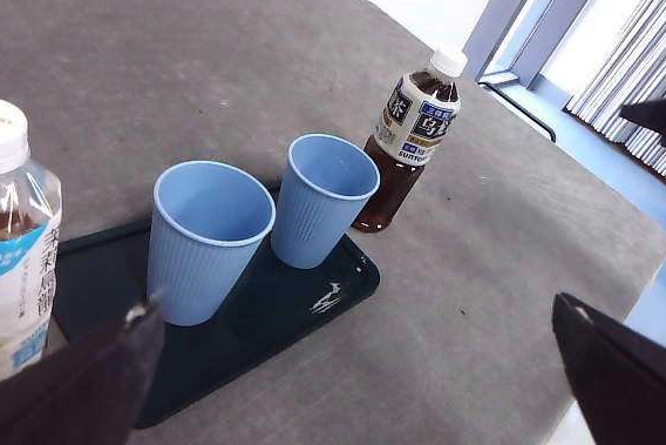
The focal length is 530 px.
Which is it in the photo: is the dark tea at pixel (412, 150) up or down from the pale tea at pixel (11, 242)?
Up
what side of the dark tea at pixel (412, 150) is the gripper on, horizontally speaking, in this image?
Left
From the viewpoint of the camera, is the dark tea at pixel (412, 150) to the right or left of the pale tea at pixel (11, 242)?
Right
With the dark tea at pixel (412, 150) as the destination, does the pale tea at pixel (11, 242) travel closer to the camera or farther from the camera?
Farther
